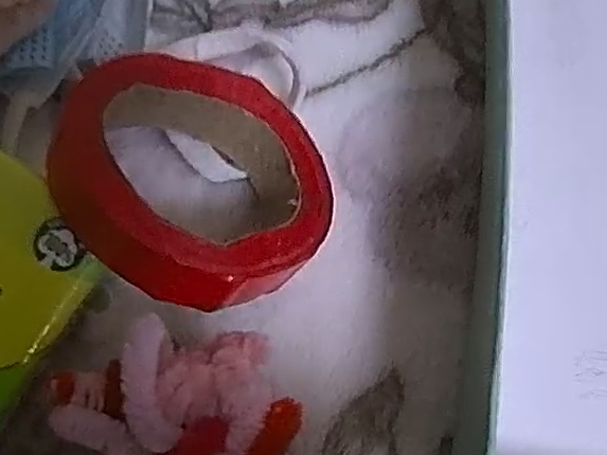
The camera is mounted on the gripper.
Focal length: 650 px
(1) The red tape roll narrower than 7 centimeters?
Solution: yes
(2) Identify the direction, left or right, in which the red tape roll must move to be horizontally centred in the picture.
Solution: right
